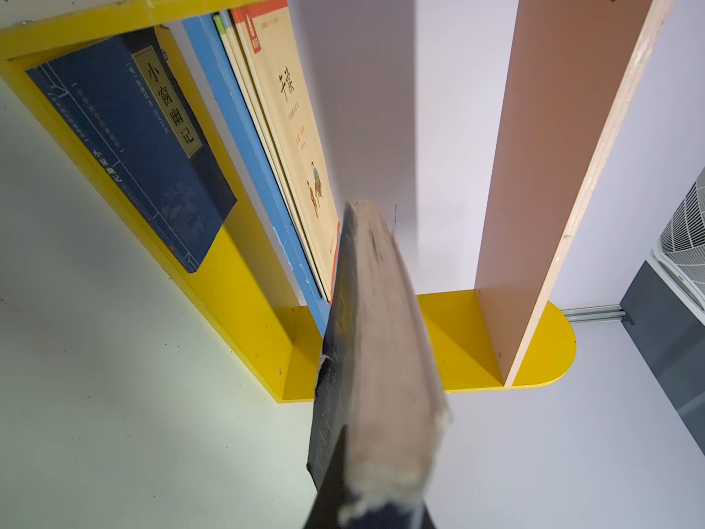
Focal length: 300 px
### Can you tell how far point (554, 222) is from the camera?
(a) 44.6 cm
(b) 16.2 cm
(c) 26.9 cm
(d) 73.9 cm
c

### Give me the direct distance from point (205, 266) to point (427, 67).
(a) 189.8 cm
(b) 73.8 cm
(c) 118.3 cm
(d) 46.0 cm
d

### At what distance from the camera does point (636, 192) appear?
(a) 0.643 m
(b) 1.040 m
a

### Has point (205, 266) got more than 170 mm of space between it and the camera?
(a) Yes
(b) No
a

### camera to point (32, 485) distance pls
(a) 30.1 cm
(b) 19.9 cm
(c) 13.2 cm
b

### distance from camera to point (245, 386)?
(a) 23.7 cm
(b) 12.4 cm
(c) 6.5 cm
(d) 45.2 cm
d

